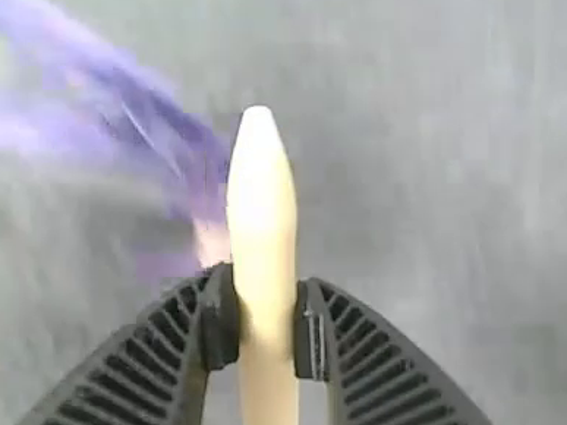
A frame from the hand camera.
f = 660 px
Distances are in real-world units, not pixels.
Question: The point at 12,311 is how far from the point at 394,65? Use a full sentence.
Answer: The distance separating the point at 394,65 and the point at 12,311 is roughly 9.6 in.

Question: If I'm looking through this camera, how far away is the point at 12,311? Use a full sentence.
Answer: Seen from the camera, the point at 12,311 lies at a depth of 12.8 in.

Question: Estimate how far from the lens the point at 289,271 is. Use a full sentence.
Answer: In this image, the depth of the point at 289,271 is roughly 4.9 in.

